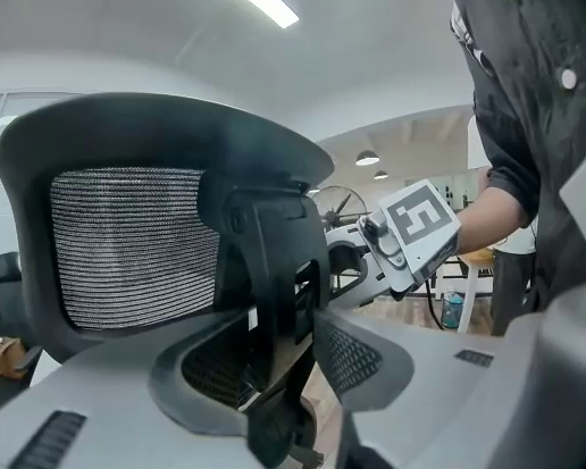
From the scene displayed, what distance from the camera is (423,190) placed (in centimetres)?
14.9

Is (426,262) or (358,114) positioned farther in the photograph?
(358,114)

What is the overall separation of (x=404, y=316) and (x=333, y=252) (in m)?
1.870

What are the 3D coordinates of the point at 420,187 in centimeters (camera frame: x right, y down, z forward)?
(13.2, -4.6, 15.1)

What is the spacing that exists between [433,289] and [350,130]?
2216 millimetres

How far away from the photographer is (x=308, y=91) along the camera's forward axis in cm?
195.7

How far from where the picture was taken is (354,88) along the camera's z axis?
1712 millimetres

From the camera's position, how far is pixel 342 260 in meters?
0.213

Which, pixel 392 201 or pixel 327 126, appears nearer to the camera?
pixel 392 201

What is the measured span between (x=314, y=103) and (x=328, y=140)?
570 millimetres

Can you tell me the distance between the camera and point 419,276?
0.140 meters

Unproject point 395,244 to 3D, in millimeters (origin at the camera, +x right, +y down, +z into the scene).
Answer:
(103, 11, 158)

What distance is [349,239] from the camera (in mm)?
198

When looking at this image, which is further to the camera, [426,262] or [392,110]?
[392,110]

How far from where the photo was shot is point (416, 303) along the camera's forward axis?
164.8 centimetres

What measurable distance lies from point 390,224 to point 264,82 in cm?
297.1

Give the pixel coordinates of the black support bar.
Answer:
[274,275]

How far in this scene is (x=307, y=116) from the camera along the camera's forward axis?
206.7 cm
